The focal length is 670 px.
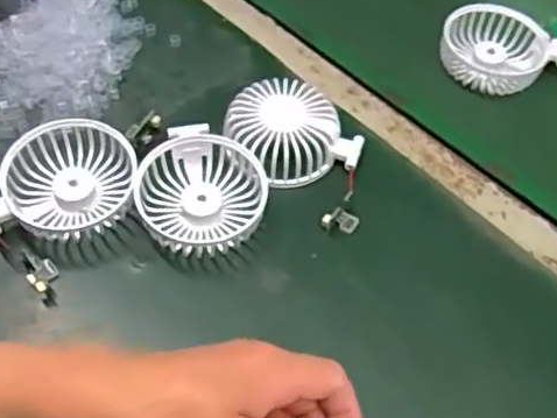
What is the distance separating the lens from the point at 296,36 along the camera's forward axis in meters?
0.592

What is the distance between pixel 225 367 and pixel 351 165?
8.93 inches

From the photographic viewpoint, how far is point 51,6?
0.572 metres

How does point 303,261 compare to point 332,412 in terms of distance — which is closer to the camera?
point 332,412

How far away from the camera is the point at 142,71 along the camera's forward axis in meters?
0.558

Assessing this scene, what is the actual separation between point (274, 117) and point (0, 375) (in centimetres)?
26.5

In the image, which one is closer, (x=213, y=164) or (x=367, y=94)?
(x=213, y=164)

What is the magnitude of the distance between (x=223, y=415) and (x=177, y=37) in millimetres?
370

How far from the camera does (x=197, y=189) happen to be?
474 millimetres

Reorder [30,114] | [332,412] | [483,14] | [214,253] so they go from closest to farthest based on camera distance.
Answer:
[332,412], [214,253], [30,114], [483,14]

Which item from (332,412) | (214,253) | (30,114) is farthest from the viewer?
(30,114)

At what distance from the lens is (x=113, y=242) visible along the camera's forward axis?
46.9cm

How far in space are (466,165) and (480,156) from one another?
4.0 cm

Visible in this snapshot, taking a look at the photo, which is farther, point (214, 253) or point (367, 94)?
point (367, 94)

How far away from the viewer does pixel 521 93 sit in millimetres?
581

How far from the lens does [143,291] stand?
0.459 m

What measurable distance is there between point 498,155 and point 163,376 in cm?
36.1

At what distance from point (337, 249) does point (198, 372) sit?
0.186 m

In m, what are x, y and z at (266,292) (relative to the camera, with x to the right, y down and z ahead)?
(-0.008, 0.057, 0.459)

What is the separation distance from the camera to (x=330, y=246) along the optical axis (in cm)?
48.2

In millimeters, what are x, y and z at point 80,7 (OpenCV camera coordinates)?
(-172, -175, 575)

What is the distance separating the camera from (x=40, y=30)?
1.831 feet

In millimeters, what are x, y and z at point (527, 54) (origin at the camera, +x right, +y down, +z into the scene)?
(223, -139, 596)
